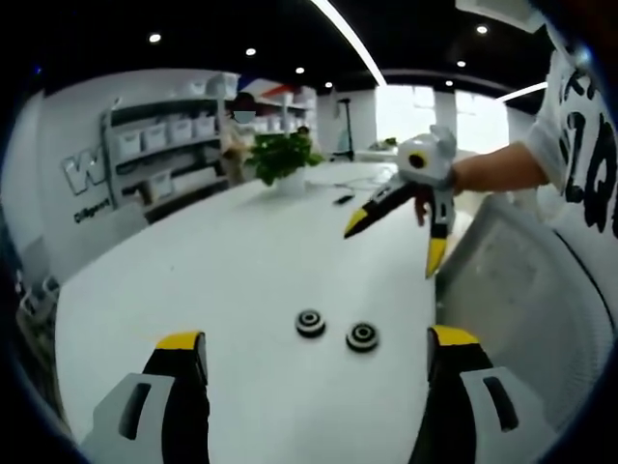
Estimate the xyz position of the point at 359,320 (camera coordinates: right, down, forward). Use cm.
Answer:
(6.8, 12.4, 28.4)

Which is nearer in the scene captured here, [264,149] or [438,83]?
[264,149]

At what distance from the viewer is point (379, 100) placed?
4071 millimetres

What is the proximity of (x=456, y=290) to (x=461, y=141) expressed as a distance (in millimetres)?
5215

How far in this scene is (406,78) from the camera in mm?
3545

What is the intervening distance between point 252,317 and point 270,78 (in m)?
4.490

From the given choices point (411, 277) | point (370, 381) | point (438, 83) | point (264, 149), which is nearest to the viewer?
point (370, 381)

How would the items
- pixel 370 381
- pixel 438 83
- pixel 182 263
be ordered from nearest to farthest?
pixel 370 381, pixel 182 263, pixel 438 83

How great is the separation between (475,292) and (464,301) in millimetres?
26

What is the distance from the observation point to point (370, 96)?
13.401 feet

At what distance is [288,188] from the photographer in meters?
0.921

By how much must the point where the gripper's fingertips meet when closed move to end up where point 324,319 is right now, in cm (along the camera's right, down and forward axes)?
(1.3, 6.6, 17.8)

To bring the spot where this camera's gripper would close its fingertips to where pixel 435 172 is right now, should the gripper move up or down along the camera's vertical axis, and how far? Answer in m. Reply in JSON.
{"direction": "up", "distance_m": 0.141}

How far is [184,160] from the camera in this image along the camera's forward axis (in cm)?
228.2

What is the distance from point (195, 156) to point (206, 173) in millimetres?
388

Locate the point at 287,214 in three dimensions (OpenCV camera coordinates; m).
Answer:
(-0.095, -0.083, 0.723)

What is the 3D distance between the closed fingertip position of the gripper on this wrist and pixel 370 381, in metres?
0.150

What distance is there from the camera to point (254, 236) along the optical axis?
583mm

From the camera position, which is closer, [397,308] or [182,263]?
[397,308]

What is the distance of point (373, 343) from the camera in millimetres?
227

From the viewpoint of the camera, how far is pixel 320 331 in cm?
26.4

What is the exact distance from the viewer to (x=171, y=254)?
20.33 inches

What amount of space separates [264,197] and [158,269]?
62.6cm

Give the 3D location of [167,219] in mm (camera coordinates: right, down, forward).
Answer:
(-755, -90, 860)

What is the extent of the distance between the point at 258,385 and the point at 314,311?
0.438 feet

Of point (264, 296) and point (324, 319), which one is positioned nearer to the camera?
point (324, 319)

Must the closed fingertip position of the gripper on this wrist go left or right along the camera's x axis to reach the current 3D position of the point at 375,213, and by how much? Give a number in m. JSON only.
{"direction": "right", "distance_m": 0.079}
